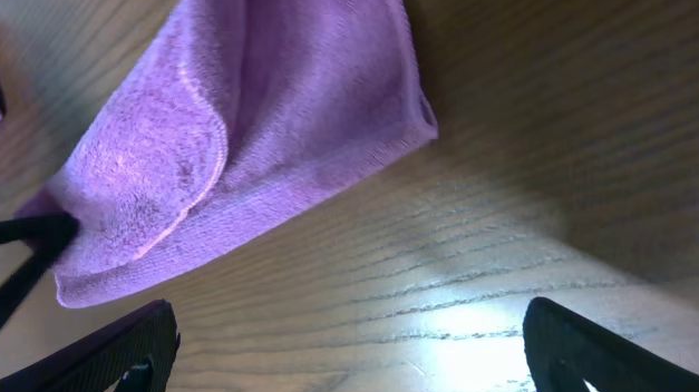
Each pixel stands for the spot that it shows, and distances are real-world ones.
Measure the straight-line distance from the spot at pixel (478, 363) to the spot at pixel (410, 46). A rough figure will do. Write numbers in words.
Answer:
one hundred twenty-one millimetres
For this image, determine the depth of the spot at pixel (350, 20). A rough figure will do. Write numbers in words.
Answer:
one hundred thirty-seven millimetres
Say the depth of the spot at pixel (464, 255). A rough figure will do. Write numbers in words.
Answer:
one hundred thirty-five millimetres
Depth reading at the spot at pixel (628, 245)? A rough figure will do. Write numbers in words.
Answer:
one hundred eleven millimetres
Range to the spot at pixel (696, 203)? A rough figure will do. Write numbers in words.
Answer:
one hundred two millimetres
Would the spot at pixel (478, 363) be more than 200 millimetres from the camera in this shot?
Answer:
nope
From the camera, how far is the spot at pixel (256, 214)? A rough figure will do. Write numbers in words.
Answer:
one hundred seventy millimetres
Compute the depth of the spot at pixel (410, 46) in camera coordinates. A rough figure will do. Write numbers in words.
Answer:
one hundred twenty-eight millimetres
